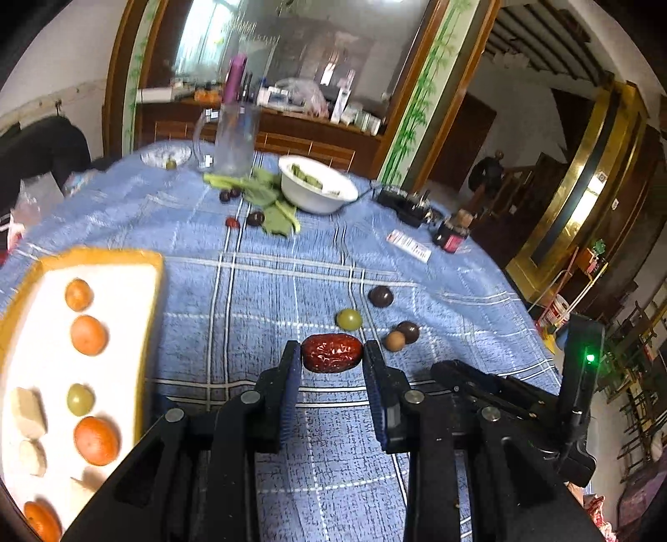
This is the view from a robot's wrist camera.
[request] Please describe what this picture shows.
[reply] A black two-jaw gripper holds a wrinkled, dark red fruit above a table covered with a blue patterned cloth, on which there are a tray of small round items, a white bowl, a clear pitcher and some green leaves.
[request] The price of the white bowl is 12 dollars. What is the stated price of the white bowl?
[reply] 12 dollars
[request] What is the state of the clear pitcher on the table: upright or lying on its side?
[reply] It is upright.
[request] Are the camera and the point @ x=332, y=353 separated by more than 20 centimetres? Write 1 for yes and 0 for no.
[reply] 0
[request] What's the range from the camera to the yellow-rimmed white tray @ x=156, y=292, in cm?
[reply] 17.5 centimetres
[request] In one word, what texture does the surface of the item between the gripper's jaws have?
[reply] Wrinkled
[request] Between the yellow-rimmed white tray @ x=156, y=292 and the point @ x=332, y=353, what's the distance, in cm?
[reply] 15.9 centimetres
[request] Of the two, the point at x=278, y=476 and the point at x=360, y=323, which one is farther back?
[reply] the point at x=360, y=323
